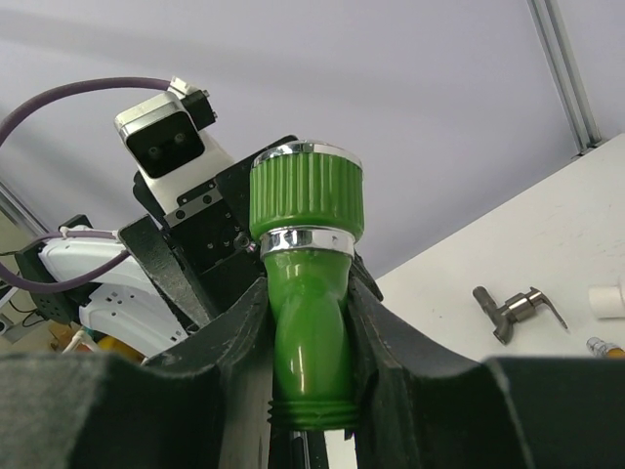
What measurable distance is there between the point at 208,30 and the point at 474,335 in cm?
63.5

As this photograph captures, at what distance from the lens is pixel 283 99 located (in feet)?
2.27

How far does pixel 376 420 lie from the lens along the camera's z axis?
0.237 ft

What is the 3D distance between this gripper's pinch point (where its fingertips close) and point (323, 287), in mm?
43

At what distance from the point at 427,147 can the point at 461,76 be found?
0.14 metres

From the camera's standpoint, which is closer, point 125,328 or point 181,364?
point 181,364

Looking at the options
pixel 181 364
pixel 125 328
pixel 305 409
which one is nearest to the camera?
pixel 181 364

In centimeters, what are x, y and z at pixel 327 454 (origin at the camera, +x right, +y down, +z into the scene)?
(1.8, 27.4, 48.2)

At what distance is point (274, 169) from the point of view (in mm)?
111

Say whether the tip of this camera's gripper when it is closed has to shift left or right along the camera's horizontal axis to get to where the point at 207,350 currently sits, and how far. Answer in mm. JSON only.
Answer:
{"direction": "left", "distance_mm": 20}

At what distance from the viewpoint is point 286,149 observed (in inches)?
4.39

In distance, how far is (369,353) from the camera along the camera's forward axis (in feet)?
0.27

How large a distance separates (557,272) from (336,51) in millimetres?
503

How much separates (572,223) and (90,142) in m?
0.83

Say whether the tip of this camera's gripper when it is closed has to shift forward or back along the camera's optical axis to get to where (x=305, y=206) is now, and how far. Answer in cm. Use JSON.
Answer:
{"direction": "back", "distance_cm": 4.4}

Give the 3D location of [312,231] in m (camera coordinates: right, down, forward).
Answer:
(0.000, -0.002, 0.106)

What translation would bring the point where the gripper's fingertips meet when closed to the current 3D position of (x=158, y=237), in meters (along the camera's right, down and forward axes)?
(-0.090, -0.018, 0.075)

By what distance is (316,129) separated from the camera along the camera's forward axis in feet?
2.36

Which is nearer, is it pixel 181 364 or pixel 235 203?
pixel 181 364

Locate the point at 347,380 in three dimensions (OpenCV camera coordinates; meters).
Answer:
(0.009, 0.037, 0.098)

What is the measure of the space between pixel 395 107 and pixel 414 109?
1.46 inches

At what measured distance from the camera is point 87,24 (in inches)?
24.37

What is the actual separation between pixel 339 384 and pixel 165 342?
0.46 m

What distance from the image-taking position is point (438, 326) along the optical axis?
557mm

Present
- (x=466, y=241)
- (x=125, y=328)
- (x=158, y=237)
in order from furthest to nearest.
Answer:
(x=466, y=241) → (x=125, y=328) → (x=158, y=237)

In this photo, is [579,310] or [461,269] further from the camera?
[461,269]

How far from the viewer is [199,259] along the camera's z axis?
0.783 feet
